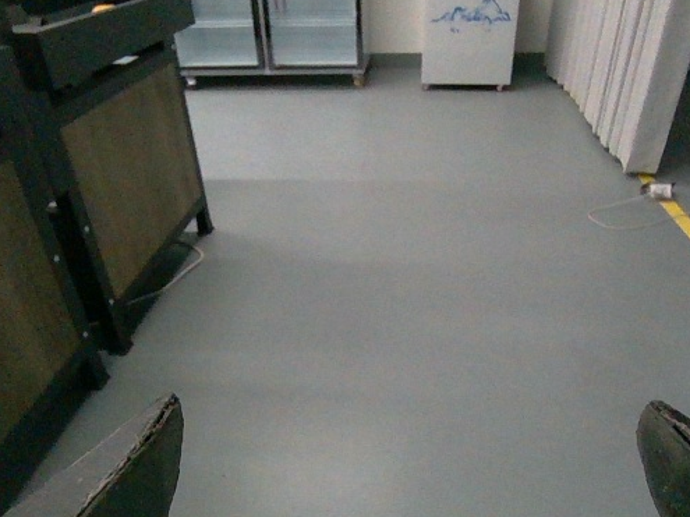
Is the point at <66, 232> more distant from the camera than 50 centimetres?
yes
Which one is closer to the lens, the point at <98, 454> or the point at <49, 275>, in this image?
The point at <98, 454> sits closer.
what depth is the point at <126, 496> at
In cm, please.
Depth: 7.7 centimetres.
